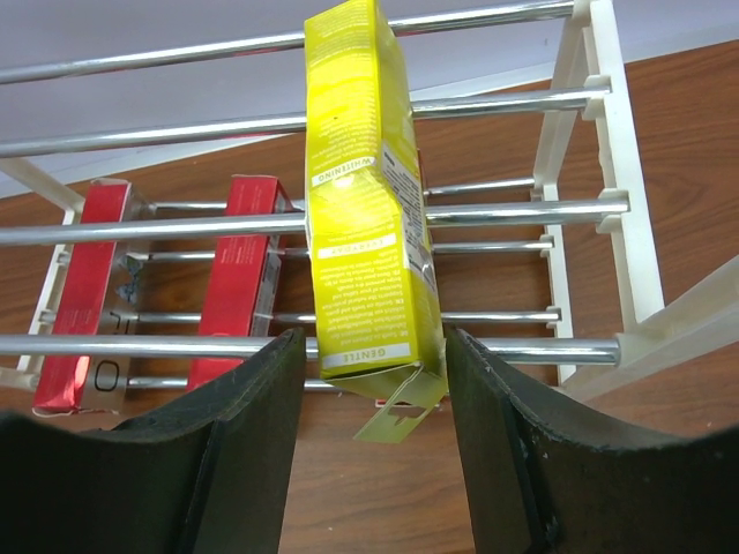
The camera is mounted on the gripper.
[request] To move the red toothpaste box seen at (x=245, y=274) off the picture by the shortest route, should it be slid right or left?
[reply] left
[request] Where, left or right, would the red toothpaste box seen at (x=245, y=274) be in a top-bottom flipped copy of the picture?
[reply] left
